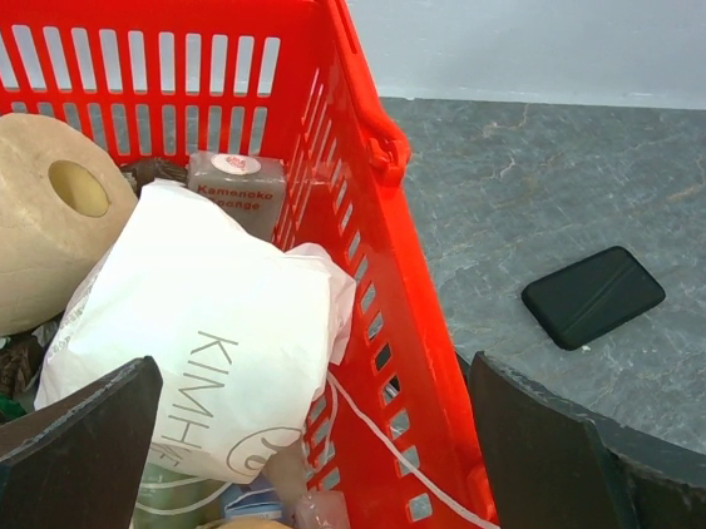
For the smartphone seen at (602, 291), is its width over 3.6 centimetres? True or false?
true

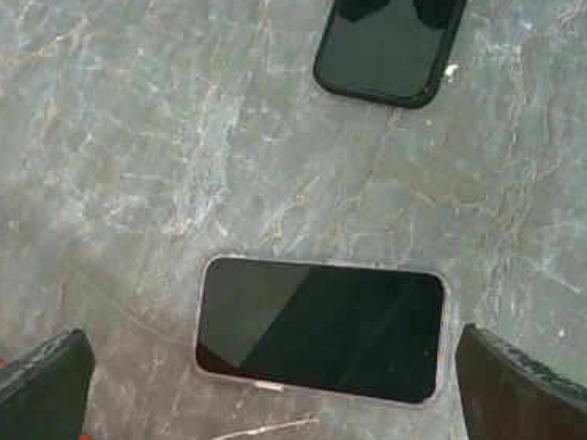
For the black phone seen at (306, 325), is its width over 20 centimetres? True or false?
false

